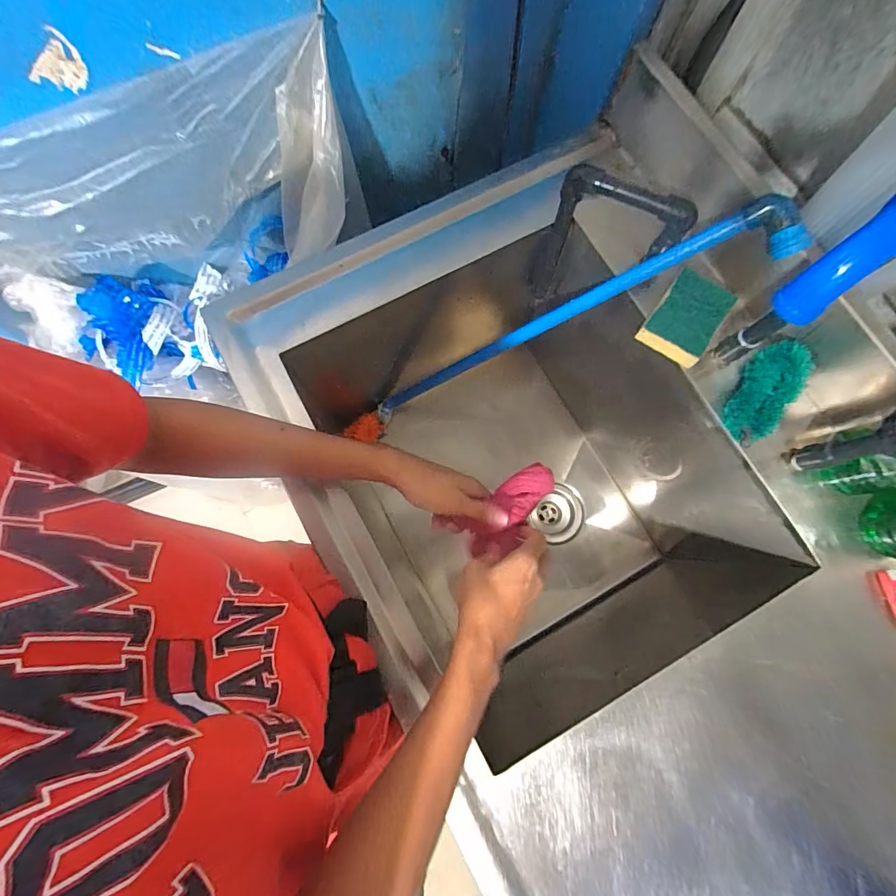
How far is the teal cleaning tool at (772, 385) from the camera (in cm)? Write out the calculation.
Edges: (800, 341), (732, 437)
Physical span across the view ≈ 13.5 cm
Apparent span = √((800 − 732)² + (437 − 341)²) = 118 px
Focal length ≈ 440 px
Distance from the camera = focal length × physical span / apparent span = 440 × 13.5 / 118 = 50.3 cm
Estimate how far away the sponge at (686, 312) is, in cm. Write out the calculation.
Edges: (710, 280), (662, 355)
Physical span across the view ≈ 10.7 cm
Apparent span = √((710 − 662)² + (355 − 280)²) = 89 px
Distance from the camera = focal length × physical span / apparent span = 440 × 10.7 / 89 = 52.9 cm
